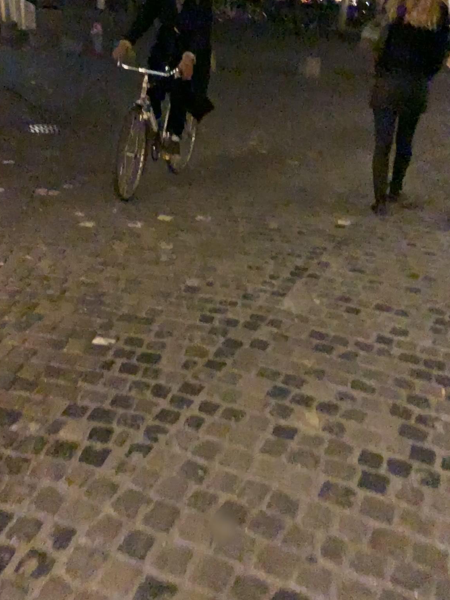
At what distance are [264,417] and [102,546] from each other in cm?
76

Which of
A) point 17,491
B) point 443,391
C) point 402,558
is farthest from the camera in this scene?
point 443,391

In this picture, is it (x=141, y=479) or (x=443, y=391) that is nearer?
(x=141, y=479)

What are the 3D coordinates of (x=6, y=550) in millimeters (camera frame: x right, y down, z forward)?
(-554, 632, 1578)

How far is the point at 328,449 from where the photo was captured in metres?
2.01

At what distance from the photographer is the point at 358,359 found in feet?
8.49

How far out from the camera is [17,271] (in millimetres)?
3300

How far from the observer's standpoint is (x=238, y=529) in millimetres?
1669

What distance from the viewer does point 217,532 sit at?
65.2 inches

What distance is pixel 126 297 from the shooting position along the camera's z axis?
3.03 m

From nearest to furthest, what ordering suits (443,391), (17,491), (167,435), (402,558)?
(402,558) → (17,491) → (167,435) → (443,391)

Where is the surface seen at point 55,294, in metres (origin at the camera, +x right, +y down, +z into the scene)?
(-0.82, -0.03, 3.03)

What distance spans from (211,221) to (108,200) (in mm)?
871

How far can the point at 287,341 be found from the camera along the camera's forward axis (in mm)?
2692

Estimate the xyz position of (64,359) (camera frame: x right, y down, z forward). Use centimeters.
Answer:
(-63, 23, 245)

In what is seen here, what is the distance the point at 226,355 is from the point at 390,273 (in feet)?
4.57

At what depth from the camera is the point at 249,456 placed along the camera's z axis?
1965 millimetres

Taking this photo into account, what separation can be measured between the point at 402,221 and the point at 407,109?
778mm

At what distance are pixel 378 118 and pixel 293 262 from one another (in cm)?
146

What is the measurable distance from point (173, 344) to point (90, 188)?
2.67m

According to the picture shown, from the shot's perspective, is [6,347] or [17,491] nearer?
[17,491]

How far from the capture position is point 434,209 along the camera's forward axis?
4.74 m
